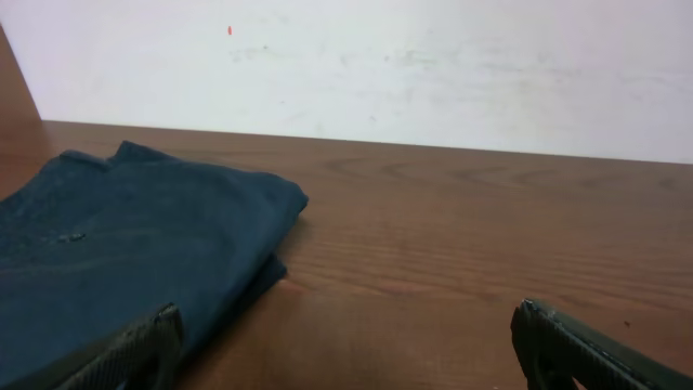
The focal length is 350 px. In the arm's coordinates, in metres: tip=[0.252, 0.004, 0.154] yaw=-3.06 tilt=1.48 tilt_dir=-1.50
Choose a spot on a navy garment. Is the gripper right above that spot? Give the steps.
Navy garment: at (141, 229)
Going straight down, the gripper lands: below the image
Error right in the image ≈ -0.148 m
Error up in the image ≈ 0.148 m
Image right, in the arm's axes = (cos(yaw), sin(yaw)) = (cos(-3.06), sin(-3.06)) = (-0.997, -0.082)
Image up, in the arm's axes = (-sin(yaw), cos(yaw)) = (0.082, -0.997)
Move = error right × image right + error up × image up = -0.148 × (-0.997, -0.082) + 0.148 × (0.082, -0.997) = (0.160, -0.135) m
Goal = tip + move = (0.252, 0.004) + (0.160, -0.135) = (0.412, -0.131) m
Distance to move = √(0.160² + (-0.135)²) = 0.209 m
Lined up (within 0.02 m)? 0.209 ≥ 0.02, so no
